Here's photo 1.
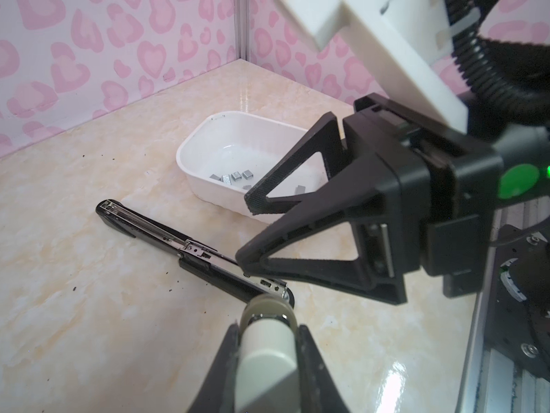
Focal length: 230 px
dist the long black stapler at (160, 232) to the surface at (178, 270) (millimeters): 52
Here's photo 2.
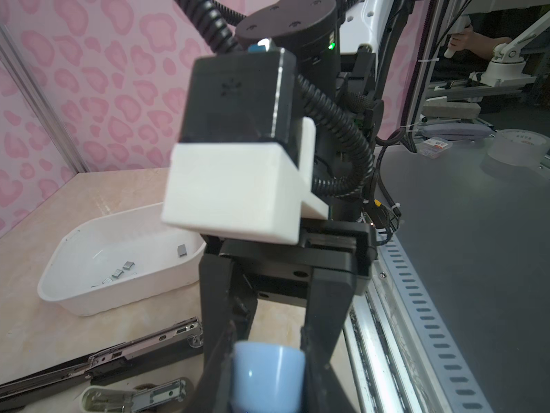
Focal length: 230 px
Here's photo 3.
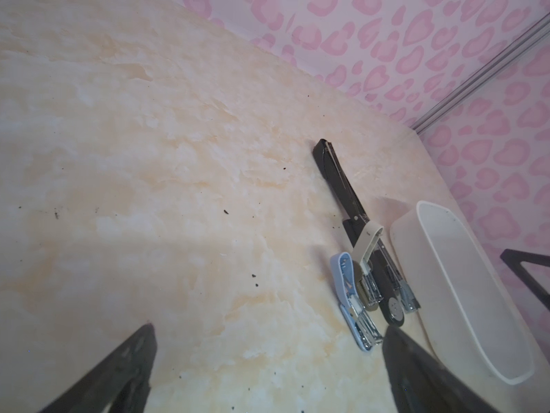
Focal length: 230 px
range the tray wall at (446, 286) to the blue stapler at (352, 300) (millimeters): 146
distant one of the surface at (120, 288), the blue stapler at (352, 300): blue stapler at (352, 300)
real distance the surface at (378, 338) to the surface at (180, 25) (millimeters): 532
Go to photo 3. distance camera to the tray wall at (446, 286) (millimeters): 323
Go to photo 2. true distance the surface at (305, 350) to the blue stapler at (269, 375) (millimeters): 15
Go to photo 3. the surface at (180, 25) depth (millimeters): 390
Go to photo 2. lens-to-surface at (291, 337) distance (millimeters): 314
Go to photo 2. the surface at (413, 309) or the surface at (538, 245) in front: surface at (413, 309)
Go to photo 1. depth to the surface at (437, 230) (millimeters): 85
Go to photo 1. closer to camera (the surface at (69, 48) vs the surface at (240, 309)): surface at (240, 309)
